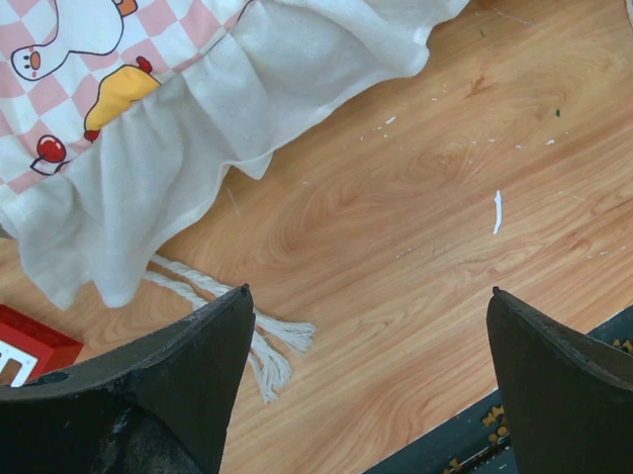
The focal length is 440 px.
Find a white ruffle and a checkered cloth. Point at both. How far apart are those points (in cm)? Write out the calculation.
White ruffle: pixel (307, 51), depth ≈ 22.6 cm
Checkered cloth: pixel (4, 113), depth ≈ 19.0 cm
Difference across the image ≈ 13.5 cm
Depth difference = 22.6 − 19.0 = 3.6 cm
Straight-line distance = √(difference across the image² + depth difference²) = √(13.5² + 3.6²) = 14.0 cm
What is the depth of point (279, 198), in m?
0.321
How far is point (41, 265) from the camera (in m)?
0.221
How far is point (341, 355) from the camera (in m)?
0.309
